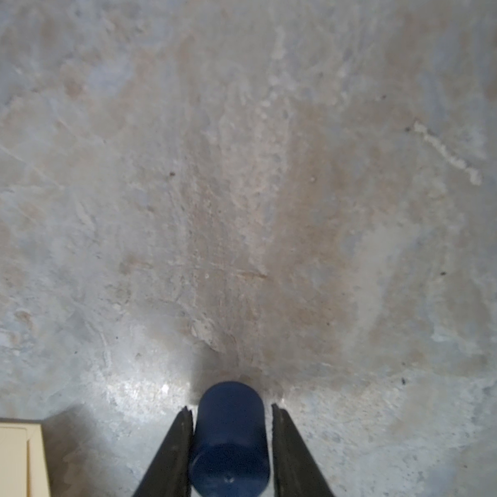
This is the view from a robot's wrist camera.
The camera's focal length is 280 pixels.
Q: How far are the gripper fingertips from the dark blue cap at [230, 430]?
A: 1.1 centimetres
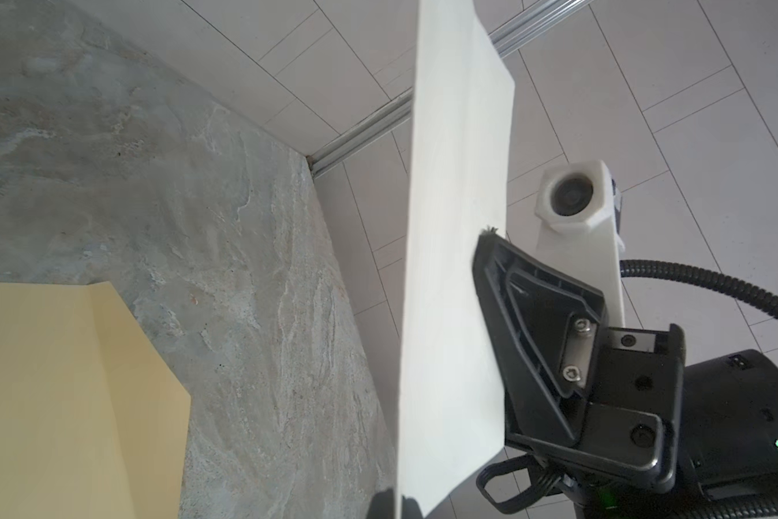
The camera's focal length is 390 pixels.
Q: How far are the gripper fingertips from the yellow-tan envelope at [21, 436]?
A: 28.7 centimetres
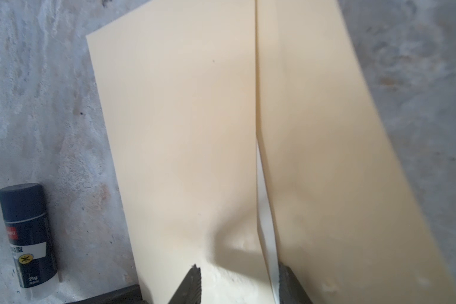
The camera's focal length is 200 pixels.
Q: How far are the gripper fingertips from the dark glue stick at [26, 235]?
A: 19.5 centimetres
